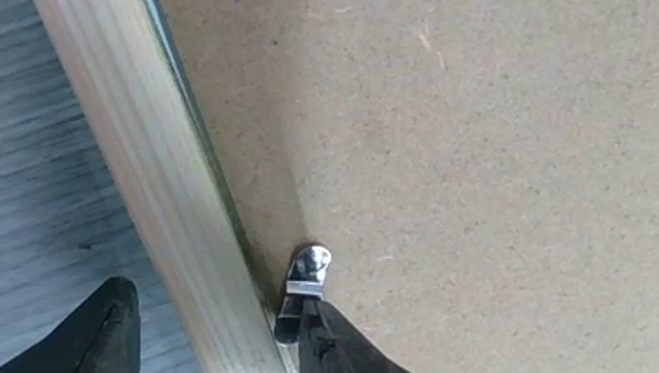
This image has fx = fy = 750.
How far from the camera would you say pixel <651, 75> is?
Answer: 152 millimeters
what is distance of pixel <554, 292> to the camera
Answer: 172 millimeters
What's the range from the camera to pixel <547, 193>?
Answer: 159 millimeters
